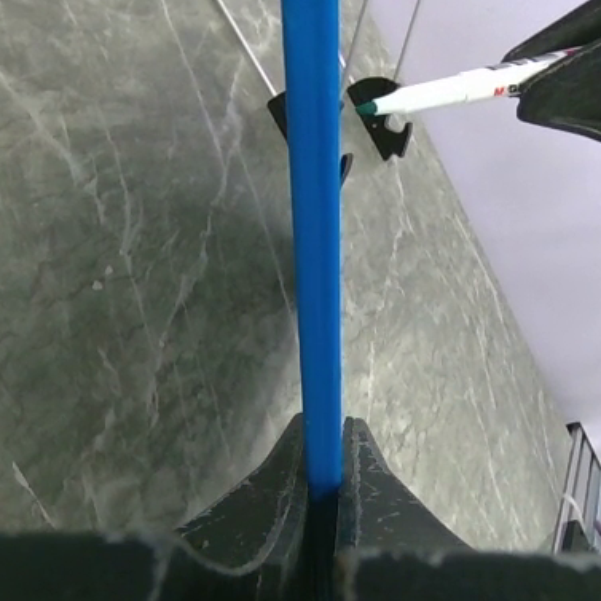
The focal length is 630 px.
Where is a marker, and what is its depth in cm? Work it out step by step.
Position in the image: (499, 80)
Endpoints: (357, 110), (540, 73)
Span in the image = √((540 - 357)² + (110 - 73)²) = 187 px
Real span ≈ 6.0 cm
Depth = focal length · real span / span in the image = 630 · 6.0 / 187 = 20.2 cm
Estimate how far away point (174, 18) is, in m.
0.36
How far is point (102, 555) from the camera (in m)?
0.04
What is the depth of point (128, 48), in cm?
31.7
